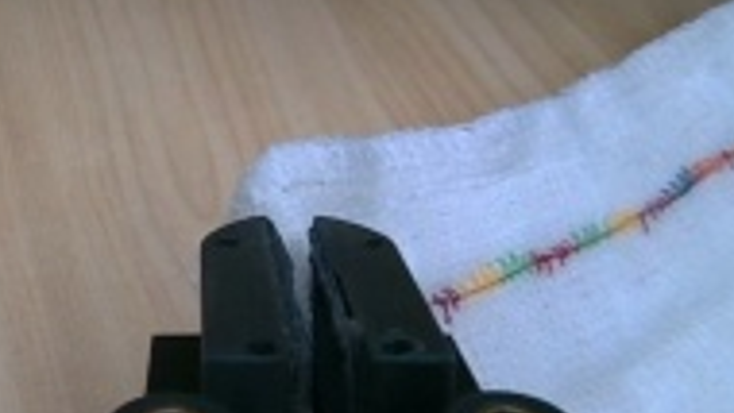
Prompt: Can you tell me whether the point at (32, 164) or the point at (511, 75) is closer to the camera? Reply in plain English.
Response: The point at (32, 164) is nearer the lens.

Prompt: I'd like to know the distance between the point at (635, 306) and the point at (670, 9). Reply in plain English.
Response: Roughly 101 millimetres.

Prompt: Tell me whether the point at (670, 9) is closer to the camera than the point at (635, 306).
Response: No.

Prompt: Quick one: depth of the point at (44, 272)? Reply in plain English.
Response: The camera is 148 millimetres from the point at (44, 272).

